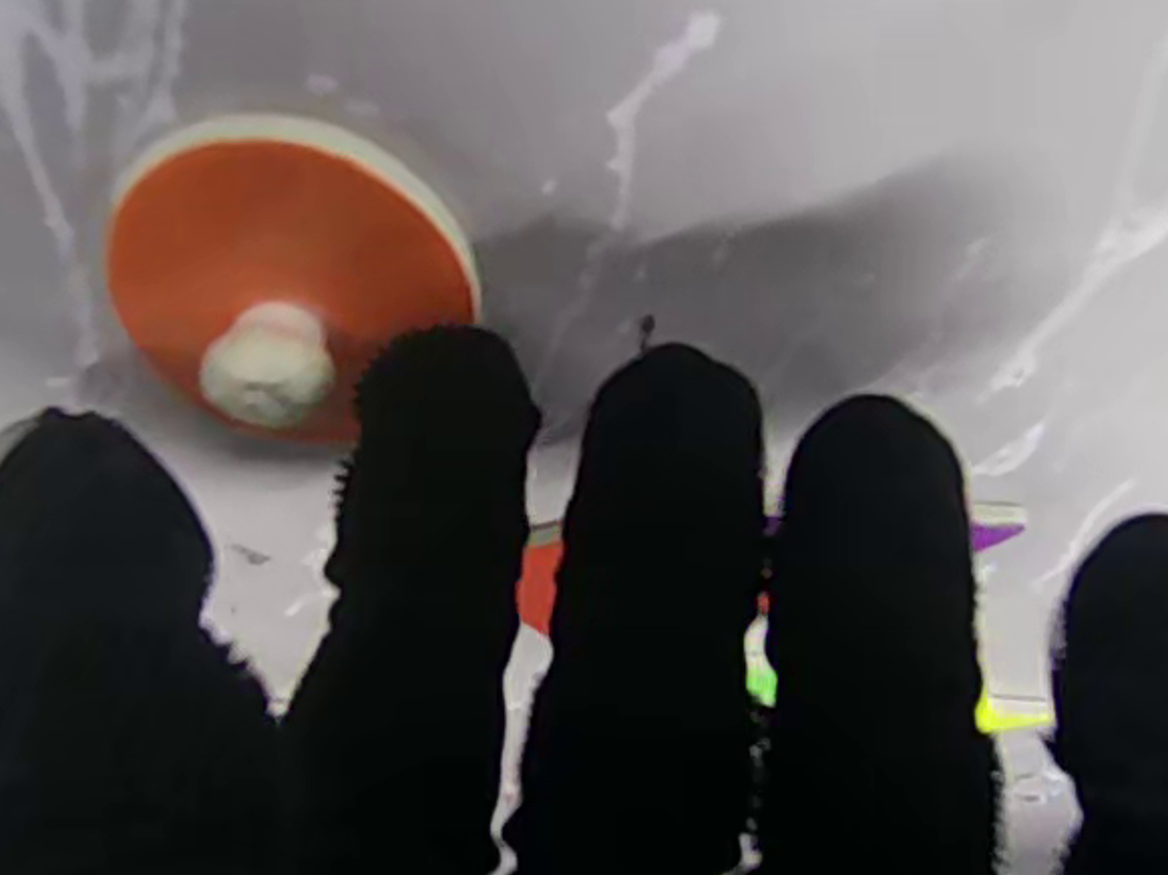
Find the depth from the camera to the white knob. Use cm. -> 11.1
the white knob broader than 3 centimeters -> no
